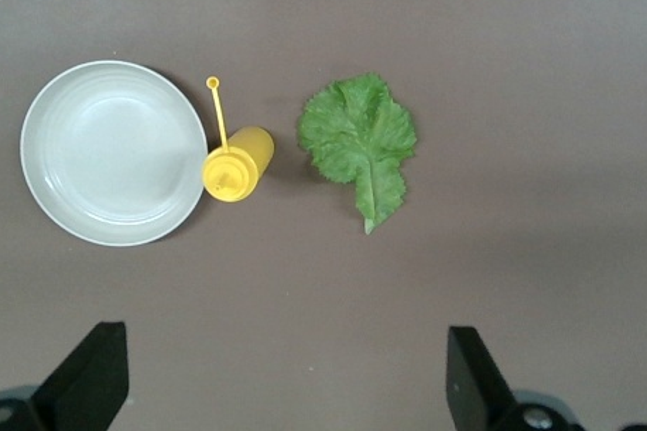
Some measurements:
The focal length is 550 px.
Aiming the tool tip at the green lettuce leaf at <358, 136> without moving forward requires 2 in to the right and 1 in up.
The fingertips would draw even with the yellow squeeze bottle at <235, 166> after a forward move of 11 in.
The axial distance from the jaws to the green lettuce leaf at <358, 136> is 16 in.
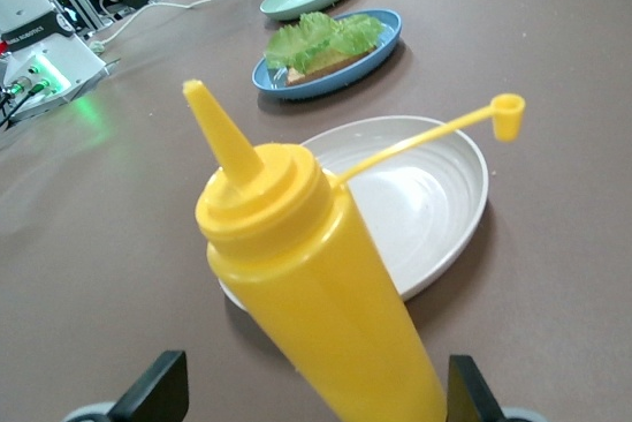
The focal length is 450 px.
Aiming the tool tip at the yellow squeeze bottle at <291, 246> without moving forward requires 0 in to the left and 2 in up.
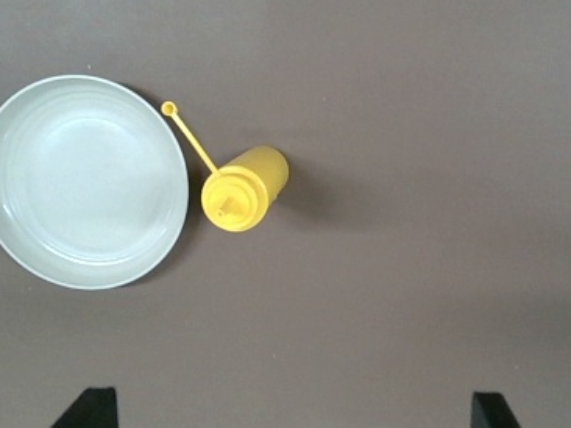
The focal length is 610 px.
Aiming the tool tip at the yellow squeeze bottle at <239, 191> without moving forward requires 2 in to the left and 1 in up.
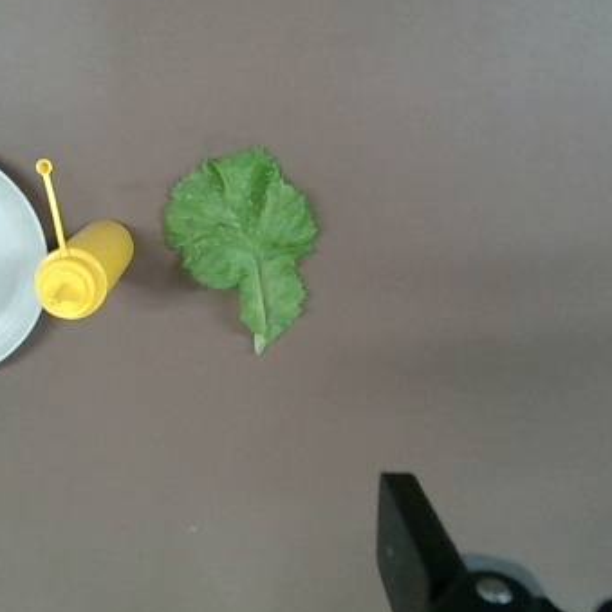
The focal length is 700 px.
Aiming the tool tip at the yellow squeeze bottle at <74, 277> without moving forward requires 3 in to the left and 0 in up.
